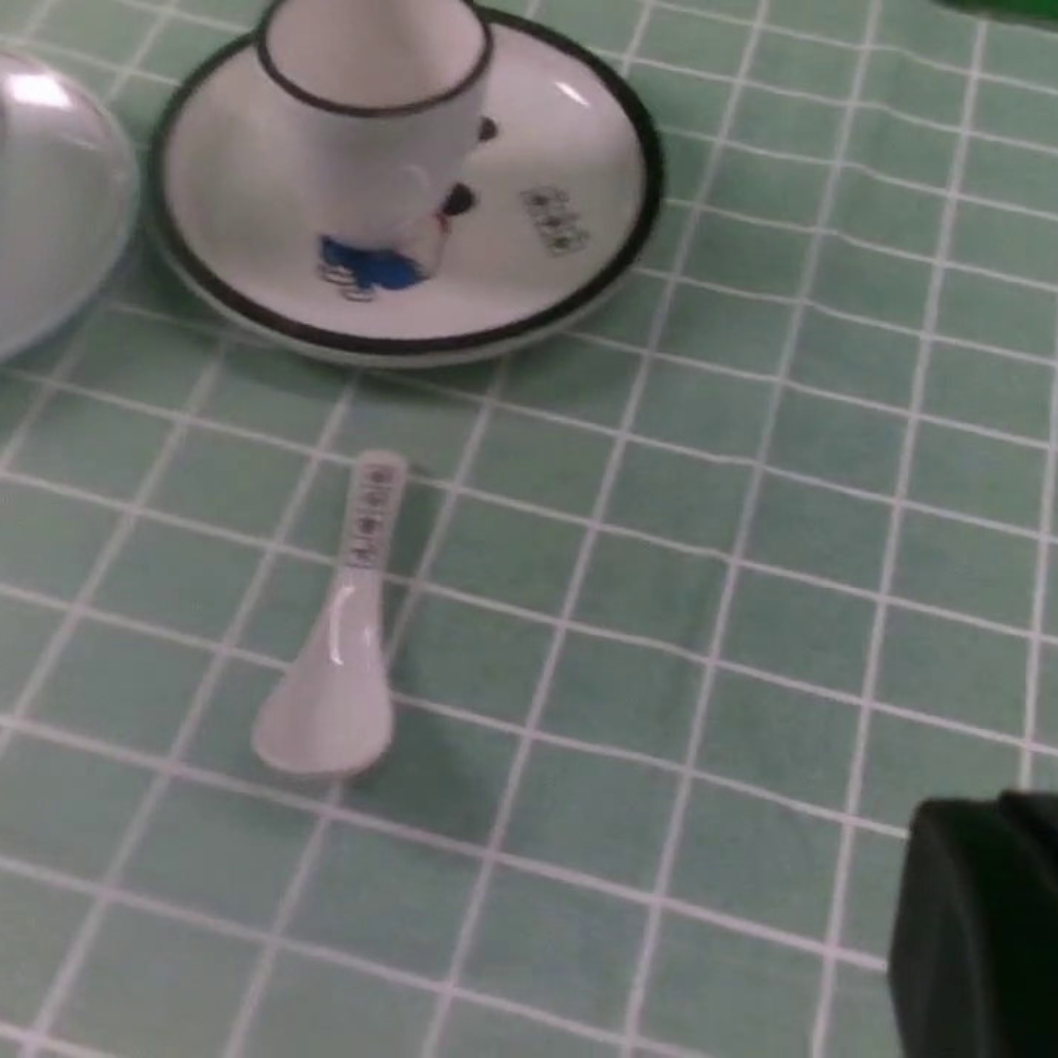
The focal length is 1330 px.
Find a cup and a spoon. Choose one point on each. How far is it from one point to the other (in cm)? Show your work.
Cup: at (376, 63), depth ≈ 44.5 cm
Spoon: at (325, 722), depth ≈ 36.7 cm
Difference across the image ≈ 21.0 cm
Depth difference = 44.5 − 36.7 = 7.8 cm
Distance = √(difference across the image² + depth difference²) = √(21.0² + 7.8²) = 22.4 cm
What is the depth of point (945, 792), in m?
0.385
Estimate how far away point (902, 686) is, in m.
0.404
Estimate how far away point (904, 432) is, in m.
0.460
